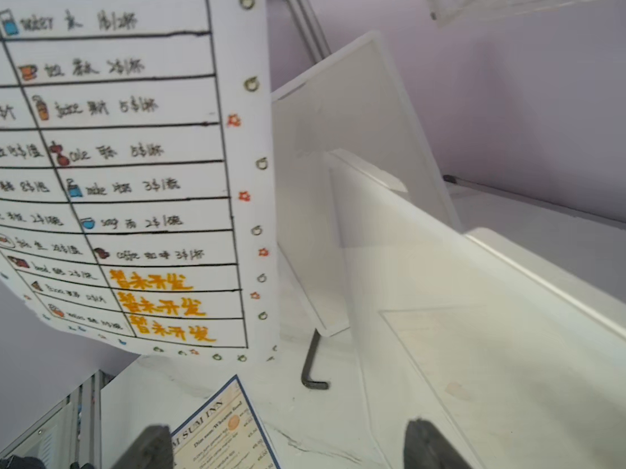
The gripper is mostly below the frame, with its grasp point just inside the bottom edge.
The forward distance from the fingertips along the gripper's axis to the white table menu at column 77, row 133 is 4 inches.
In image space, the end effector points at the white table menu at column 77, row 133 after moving up.
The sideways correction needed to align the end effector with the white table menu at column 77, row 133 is 4 inches to the left.
